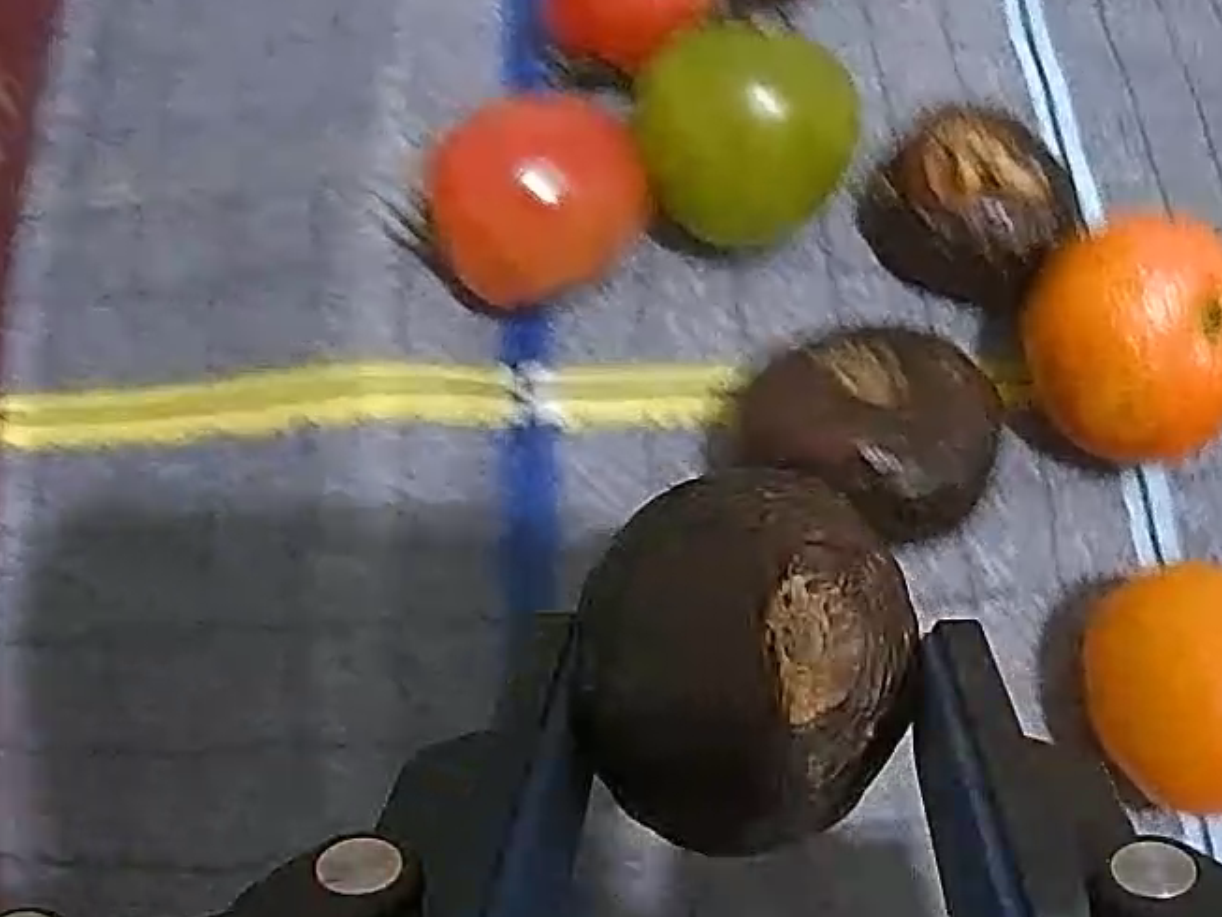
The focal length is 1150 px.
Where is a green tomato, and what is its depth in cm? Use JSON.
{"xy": [749, 116], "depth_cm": 17.3}
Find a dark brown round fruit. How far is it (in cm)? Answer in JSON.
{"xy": [749, 633], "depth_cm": 10.2}
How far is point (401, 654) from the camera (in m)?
0.157
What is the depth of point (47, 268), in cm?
17.3
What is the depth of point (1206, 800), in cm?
14.7
